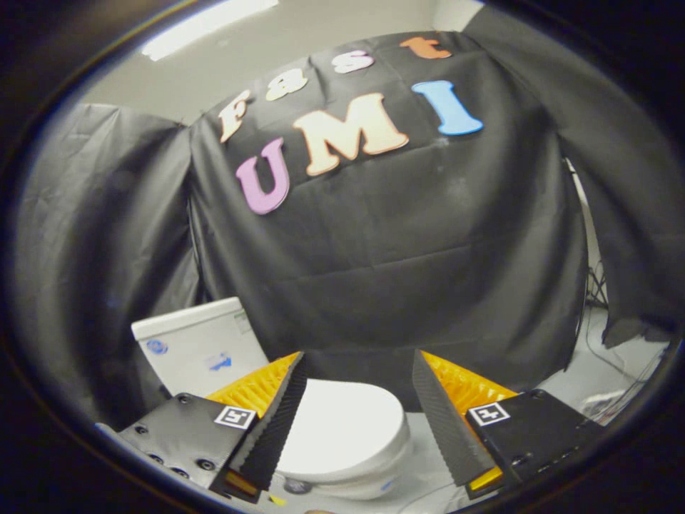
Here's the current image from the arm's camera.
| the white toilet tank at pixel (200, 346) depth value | 47.4 cm. |
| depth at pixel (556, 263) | 48.5 cm. |
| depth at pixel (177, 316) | 45.5 cm. |
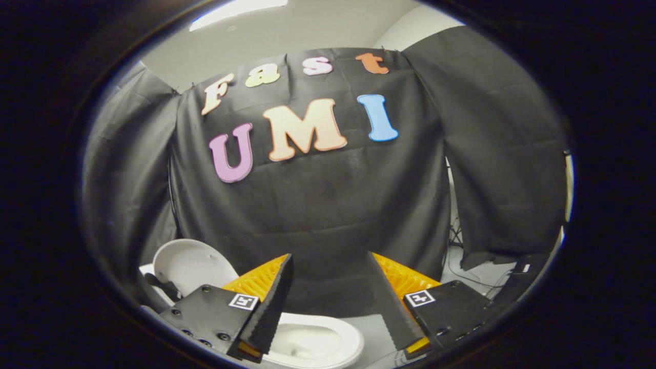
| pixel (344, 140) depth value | 68.4 cm. |
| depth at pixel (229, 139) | 70.2 cm. |
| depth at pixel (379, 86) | 68.2 cm. |
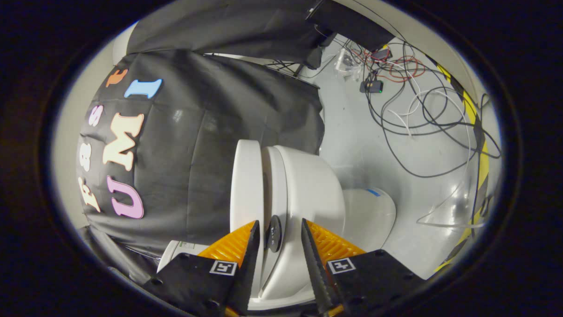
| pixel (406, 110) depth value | 32.7 cm. |
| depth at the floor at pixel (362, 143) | 52.6 cm. |
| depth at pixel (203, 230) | 70.4 cm. |
